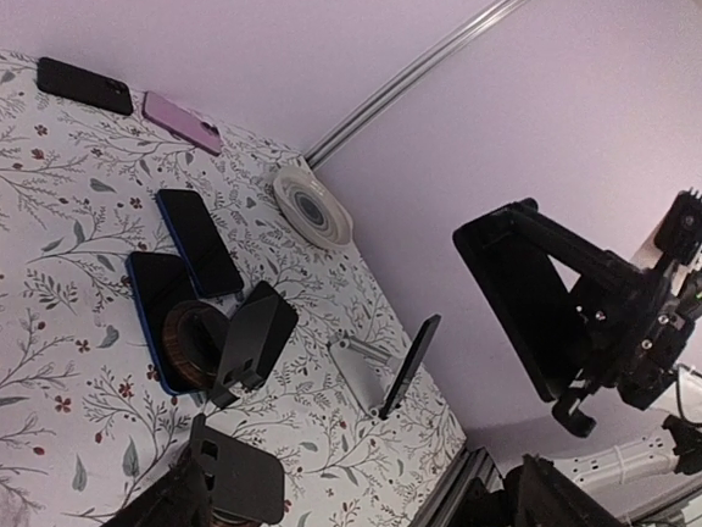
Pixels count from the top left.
Relative to where the hand is now, is the blue-edged phone near 210,264 left or right?
Answer: Left
Along the approach axis only, how far from the fingertips to the blue-edged phone near 210,264?
Answer: 34.8 centimetres
